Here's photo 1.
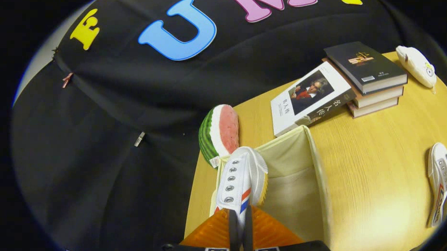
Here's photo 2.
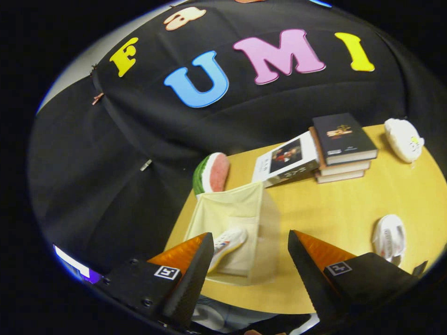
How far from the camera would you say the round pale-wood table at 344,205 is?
The picture puts the round pale-wood table at 344,205 at a depth of 31.9 cm.
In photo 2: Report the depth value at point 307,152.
Point 307,152 sits 41.2 cm from the camera.
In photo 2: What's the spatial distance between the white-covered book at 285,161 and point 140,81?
Taking depth into account, the white-covered book at 285,161 and point 140,81 are 95.8 cm apart.
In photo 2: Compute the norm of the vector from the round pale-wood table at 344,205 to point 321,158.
Straight-line distance, the round pale-wood table at 344,205 to point 321,158: 18.1 cm.
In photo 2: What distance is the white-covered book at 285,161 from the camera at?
Looking through the camera, the white-covered book at 285,161 is about 48.0 cm away.
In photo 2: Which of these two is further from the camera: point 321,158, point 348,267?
Between point 321,158 and point 348,267, the more distant from the lens is point 321,158.
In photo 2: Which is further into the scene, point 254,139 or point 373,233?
Comparing how far point 254,139 and point 373,233 are from the camera, the farther is point 254,139.
